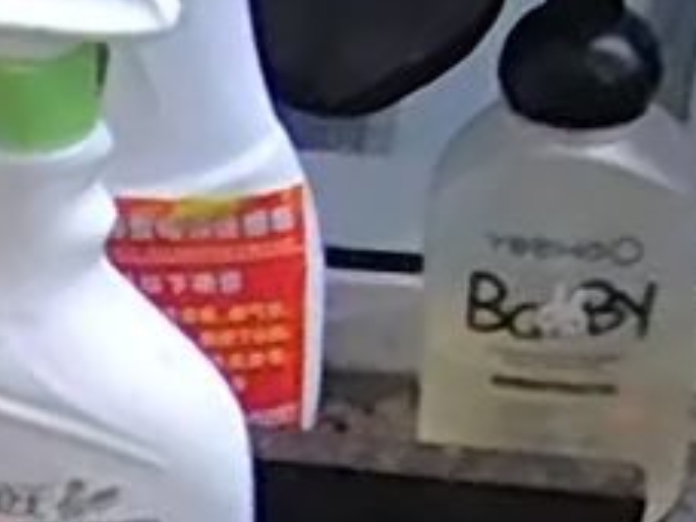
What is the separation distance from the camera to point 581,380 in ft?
2.031

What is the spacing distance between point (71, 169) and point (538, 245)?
0.188 meters

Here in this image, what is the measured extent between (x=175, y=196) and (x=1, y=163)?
0.414ft

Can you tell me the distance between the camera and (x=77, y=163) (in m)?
0.463

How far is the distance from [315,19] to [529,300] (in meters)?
0.112

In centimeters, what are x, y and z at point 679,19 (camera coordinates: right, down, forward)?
(19.6, -14.3, 121.2)

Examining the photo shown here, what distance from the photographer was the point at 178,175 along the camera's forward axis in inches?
22.90

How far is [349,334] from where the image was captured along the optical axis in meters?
0.718

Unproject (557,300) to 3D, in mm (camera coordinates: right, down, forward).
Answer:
(63, 12, 608)

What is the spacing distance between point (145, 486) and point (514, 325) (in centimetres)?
15.9

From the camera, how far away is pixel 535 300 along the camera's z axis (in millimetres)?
610

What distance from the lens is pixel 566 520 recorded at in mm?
586

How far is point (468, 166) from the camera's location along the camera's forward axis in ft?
1.976

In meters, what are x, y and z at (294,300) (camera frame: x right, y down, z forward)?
(-0.016, 0.012, 0.599)

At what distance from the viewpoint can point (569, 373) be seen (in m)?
0.620

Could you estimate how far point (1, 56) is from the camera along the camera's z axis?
17.47 inches
